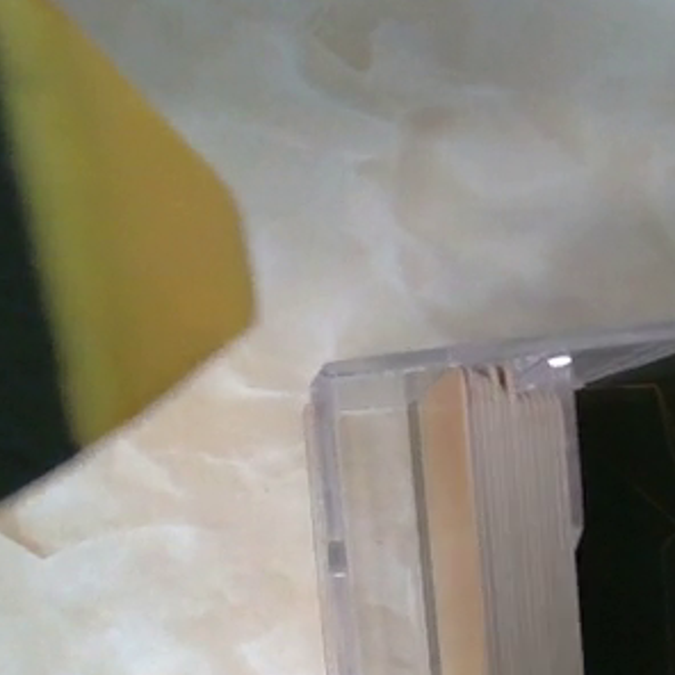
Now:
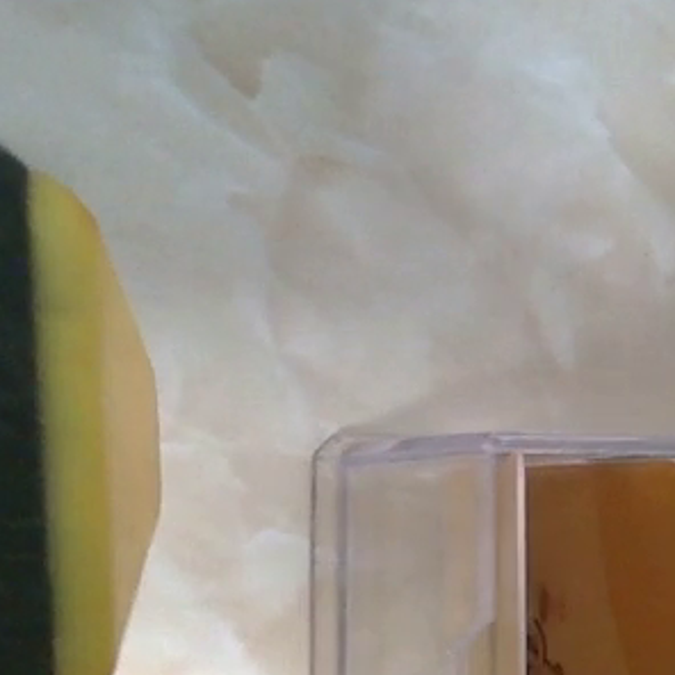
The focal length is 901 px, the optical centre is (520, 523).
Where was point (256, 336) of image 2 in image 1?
[394, 288]
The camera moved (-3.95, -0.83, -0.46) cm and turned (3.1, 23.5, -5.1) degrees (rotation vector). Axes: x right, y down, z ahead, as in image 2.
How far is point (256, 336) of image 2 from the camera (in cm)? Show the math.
In image 1: (394, 288)
Lens distortion: small
Without the rotation = (394, 288) rotated by (-3.1, -23.5, 5.1) degrees = (-1, 278)
Parallax in x = -1 - 256 = -257 px
Pixels from centre = -1 - 520 = -521 px
Depth = (focal length * move right - pixels from centre * move ahead) / parallax = (901 * (-3.95) - (-521) * (-0.46)) / (-257) = (-3558.95 - 239.66) / (-257) = -3798.61 / (-257) = 14.8 cm
